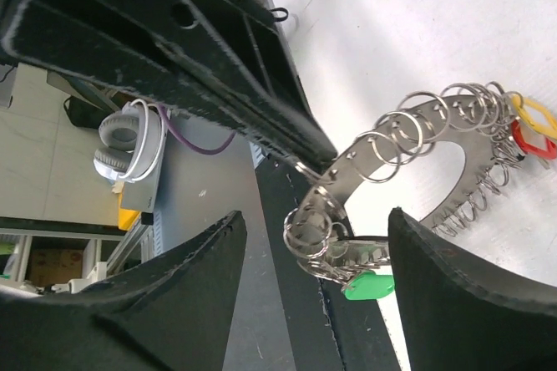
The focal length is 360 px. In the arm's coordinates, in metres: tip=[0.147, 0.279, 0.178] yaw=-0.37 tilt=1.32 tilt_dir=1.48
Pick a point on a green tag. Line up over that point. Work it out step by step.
Green tag: at (369, 287)
Where the gripper would land: (484, 247)
Error right in the image ≈ -0.030 m
Error up in the image ≈ -0.027 m
Image right, in the arm's axes = (cos(yaw), sin(yaw)) = (cos(-0.37), sin(-0.37)) = (0.932, -0.362)
Image up, in the arm's axes = (-sin(yaw), cos(yaw)) = (0.362, 0.932)
Move = error right · image right + error up · image up = -0.030 · (0.932, -0.362) + (-0.027) · (0.362, 0.932) = (-0.038, -0.014) m
Goal = tip + move = (0.147, 0.279) + (-0.038, -0.014) = (0.109, 0.265) m
Length of the move = √((-0.038)² + (-0.014)²) = 0.040 m
Already lined up (within 0.02 m)? 0.040 ≥ 0.02, so no
